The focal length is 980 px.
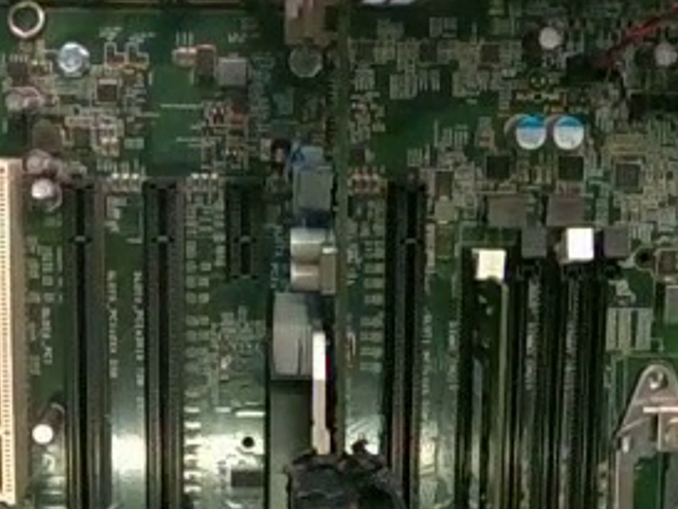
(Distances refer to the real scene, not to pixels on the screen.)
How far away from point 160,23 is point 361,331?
0.093 metres

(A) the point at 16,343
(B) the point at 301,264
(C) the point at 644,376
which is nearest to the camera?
(B) the point at 301,264

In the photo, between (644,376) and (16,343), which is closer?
(16,343)

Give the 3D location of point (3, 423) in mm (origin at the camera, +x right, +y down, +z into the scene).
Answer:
(-83, 41, 240)

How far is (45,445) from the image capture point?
0.824 ft

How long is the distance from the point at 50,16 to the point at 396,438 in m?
0.139

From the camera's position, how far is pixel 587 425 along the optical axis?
262mm

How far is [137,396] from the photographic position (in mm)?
253

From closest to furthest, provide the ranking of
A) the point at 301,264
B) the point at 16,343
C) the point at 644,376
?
1. the point at 301,264
2. the point at 16,343
3. the point at 644,376

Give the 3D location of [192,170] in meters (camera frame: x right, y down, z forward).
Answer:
(-0.037, -0.022, 0.246)

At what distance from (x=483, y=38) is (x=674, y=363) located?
9.9 centimetres

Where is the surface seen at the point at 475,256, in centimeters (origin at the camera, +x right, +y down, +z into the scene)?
(3.3, 0.0, 24.0)

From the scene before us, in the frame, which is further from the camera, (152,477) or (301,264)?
(152,477)

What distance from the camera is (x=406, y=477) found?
26.1 cm

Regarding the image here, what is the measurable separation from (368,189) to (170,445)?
3.30 inches

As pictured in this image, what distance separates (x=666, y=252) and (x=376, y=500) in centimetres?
13.6

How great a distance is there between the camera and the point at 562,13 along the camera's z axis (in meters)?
0.244

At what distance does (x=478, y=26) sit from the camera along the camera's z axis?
0.245m

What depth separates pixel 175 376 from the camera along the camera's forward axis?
0.829 ft

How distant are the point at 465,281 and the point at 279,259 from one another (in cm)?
4.8

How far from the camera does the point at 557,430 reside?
0.857 ft

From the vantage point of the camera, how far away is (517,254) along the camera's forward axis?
24.3 centimetres
